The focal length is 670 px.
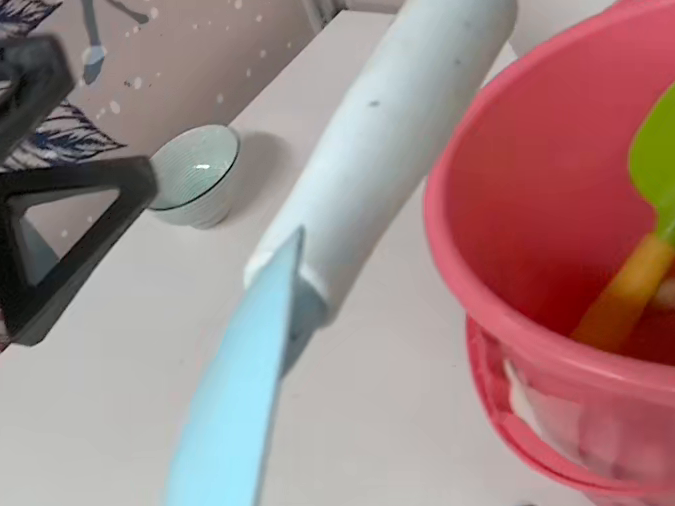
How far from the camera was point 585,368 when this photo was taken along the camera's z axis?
0.843ft

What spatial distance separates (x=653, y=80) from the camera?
0.39m

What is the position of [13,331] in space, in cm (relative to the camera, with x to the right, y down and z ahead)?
(-11.9, 2.7, 22.7)

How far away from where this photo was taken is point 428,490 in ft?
1.43

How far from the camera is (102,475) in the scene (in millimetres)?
506

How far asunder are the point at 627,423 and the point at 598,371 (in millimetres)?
46

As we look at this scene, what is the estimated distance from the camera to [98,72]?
2.347ft

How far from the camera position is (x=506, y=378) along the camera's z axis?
0.37 m

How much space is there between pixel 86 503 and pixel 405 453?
0.811 feet

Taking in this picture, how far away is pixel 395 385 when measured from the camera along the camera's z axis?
0.49 metres

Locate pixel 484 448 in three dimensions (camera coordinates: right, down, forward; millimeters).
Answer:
(83, 112, 442)

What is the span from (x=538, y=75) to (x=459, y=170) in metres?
0.07

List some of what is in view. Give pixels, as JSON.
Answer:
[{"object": "light-blue trowel", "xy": [217, 497]}]

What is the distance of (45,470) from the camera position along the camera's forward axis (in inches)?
20.74

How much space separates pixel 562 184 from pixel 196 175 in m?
0.39
